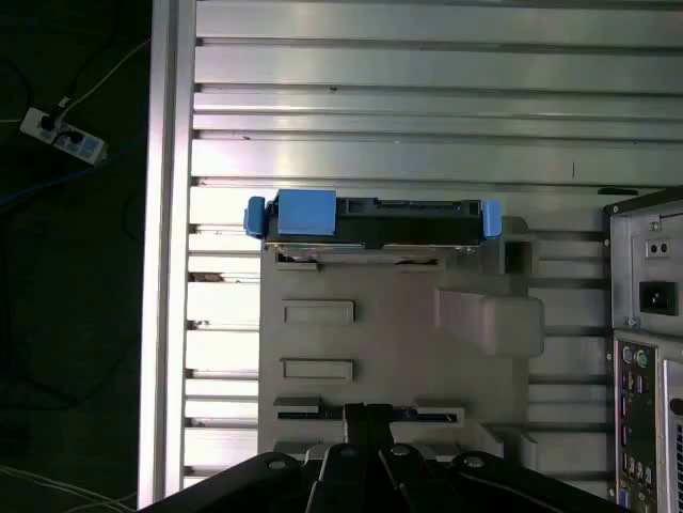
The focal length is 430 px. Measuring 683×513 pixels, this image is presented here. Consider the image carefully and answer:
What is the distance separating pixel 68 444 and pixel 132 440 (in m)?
0.176

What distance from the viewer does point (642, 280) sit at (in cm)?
33.0

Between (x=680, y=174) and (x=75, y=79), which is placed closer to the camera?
(x=680, y=174)

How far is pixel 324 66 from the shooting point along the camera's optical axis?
0.359 metres

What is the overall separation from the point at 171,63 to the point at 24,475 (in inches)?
51.54

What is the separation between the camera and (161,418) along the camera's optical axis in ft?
1.144

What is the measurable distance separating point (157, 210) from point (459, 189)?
0.829 feet

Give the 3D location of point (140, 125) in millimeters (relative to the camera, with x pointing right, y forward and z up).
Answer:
(-560, 1186, 382)

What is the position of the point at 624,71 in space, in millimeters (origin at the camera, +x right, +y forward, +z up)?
(244, 357, 162)

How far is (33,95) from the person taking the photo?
1.180 m

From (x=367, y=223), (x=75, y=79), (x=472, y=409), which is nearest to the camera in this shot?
(x=367, y=223)

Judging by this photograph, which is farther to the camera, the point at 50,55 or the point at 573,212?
the point at 50,55

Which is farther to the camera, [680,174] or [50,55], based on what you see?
[50,55]

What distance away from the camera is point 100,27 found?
3.911 ft

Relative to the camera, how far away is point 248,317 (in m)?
0.350

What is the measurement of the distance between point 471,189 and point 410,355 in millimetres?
146

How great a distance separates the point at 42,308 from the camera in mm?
1157

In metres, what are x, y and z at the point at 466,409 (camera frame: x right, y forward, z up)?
(0.103, 0.340, -0.120)

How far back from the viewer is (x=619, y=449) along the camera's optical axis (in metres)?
0.336

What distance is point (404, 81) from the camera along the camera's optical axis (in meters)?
0.357

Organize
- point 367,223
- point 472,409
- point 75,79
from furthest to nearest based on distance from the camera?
point 75,79, point 472,409, point 367,223

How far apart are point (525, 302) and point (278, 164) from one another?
9.09 inches

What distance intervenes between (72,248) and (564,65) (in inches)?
48.82
